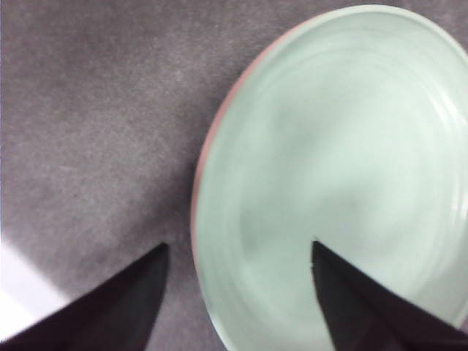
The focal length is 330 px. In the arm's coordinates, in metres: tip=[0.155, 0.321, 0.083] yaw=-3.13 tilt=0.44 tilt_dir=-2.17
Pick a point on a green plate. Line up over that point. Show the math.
Green plate: at (337, 145)
Spot straight below the gripper: (219, 232)
Offset right in the picture ≈ 0.072 m
Offset up in the picture ≈ 0.046 m
Picture right, in the arm's axes = (cos(yaw), sin(yaw)) = (cos(-3.13), sin(-3.13)) = (-1.000, -0.012)
Picture up, in the arm's axes = (-sin(yaw), cos(yaw)) = (0.012, -1.000)
Move = offset right × picture right + offset up × picture up = 0.072 × (-1.000, -0.012) + 0.046 × (0.012, -1.000) = (-0.071, -0.047) m
New position = tip + move = (0.155, 0.321) + (-0.071, -0.047) = (0.084, 0.274) m
Distance to move = √((-0.071)² + (-0.047)²) = 0.085 m
Lined up before the move (within 0.02 m)? 0.085 ≥ 0.02, so no
